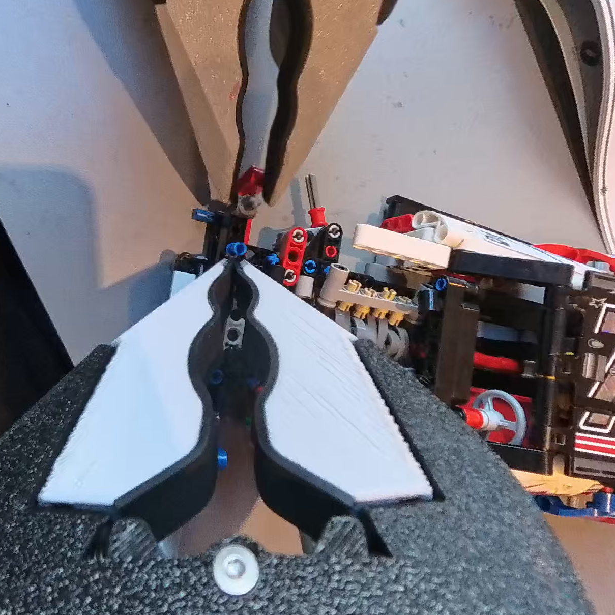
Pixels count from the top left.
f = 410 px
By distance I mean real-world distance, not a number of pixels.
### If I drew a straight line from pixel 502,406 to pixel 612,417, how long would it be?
Estimated: 1.3 inches.

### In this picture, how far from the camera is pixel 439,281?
Roughly 6.5 inches from the viewpoint.

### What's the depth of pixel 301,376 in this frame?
Close to 3.5 inches.

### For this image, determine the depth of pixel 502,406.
It's about 7.0 inches away.

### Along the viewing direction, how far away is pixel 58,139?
I'd say 5.8 inches.

